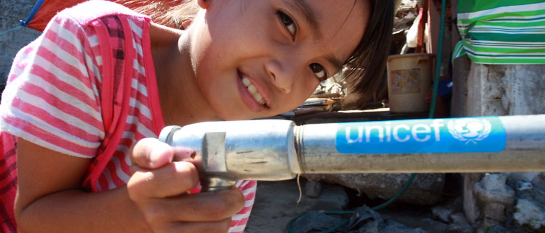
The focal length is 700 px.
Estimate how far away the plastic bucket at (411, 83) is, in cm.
178.1
